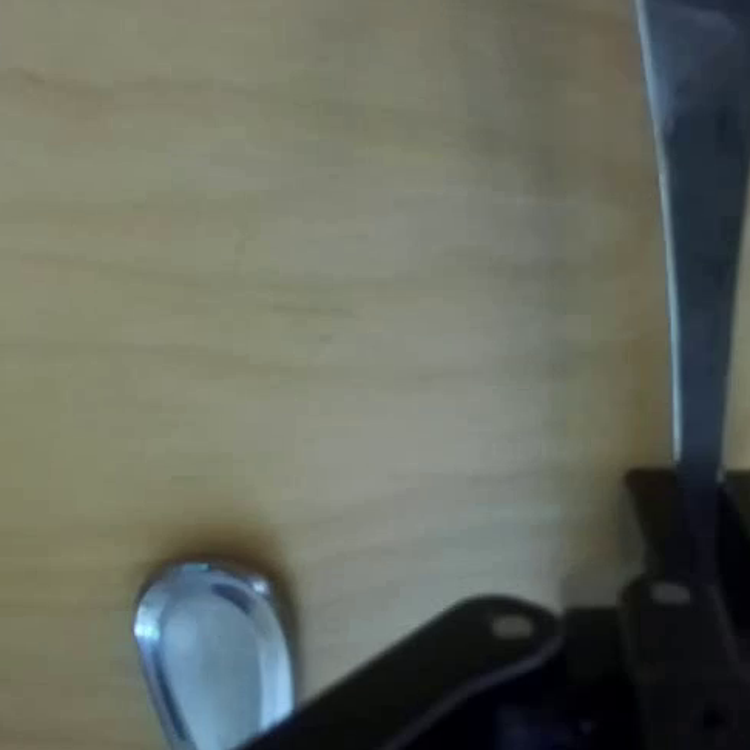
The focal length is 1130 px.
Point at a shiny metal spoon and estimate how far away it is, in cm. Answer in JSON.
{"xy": [215, 653], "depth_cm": 19.0}
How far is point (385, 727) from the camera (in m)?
0.102
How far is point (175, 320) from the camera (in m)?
0.172
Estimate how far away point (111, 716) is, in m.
0.201
